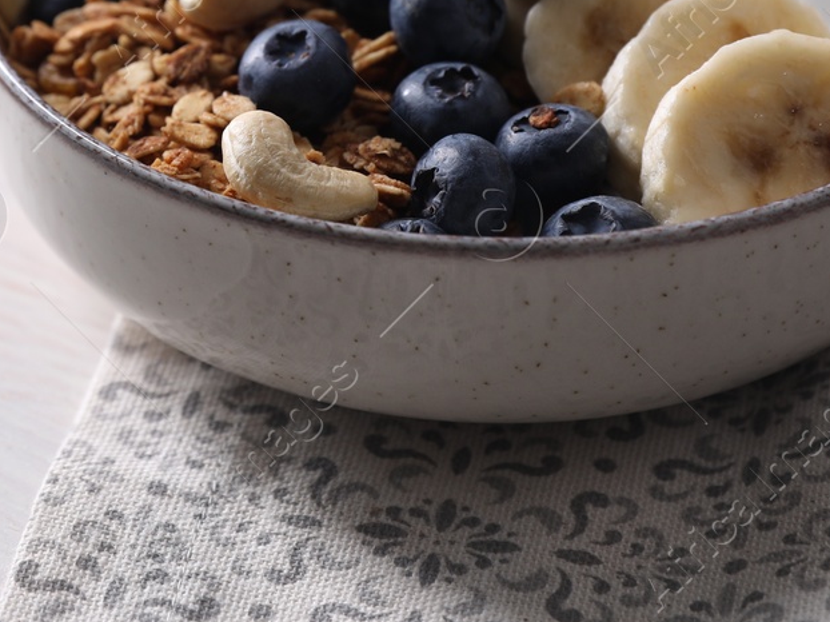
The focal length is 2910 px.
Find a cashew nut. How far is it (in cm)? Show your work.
Location: (290, 171)
Endpoints: (223, 138), (366, 212)
Span in pixels = sqrt((366 - 223)^2 + (212 - 138)^2) = 161 px
Actual span ≈ 2.2 cm
Distance from the camera = focal length * actual span / span in pixels = 2910 * 2.2 / 161 = 39.8 cm
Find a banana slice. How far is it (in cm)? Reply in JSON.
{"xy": [765, 127], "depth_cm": 39.2}
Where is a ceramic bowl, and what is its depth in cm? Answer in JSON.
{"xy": [530, 284], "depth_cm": 37.5}
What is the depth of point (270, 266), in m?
0.381
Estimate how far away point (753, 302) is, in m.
0.382
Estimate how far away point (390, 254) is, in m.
0.374
